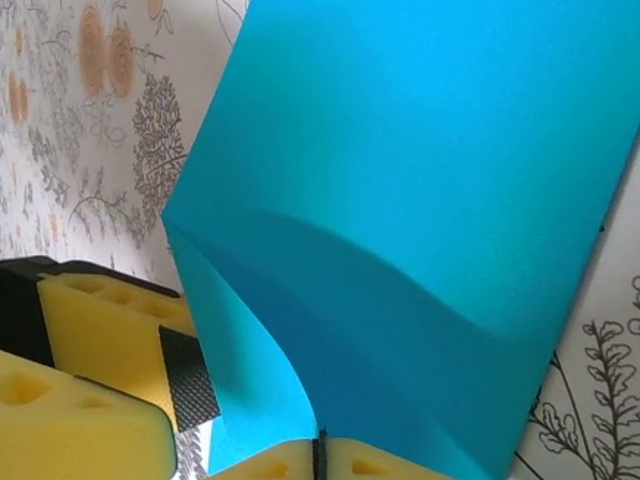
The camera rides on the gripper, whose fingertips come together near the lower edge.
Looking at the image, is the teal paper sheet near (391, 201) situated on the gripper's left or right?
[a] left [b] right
b

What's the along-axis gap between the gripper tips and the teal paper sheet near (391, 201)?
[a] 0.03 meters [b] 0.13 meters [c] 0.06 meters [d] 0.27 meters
a

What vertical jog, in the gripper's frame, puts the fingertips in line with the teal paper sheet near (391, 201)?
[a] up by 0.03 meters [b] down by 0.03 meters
a

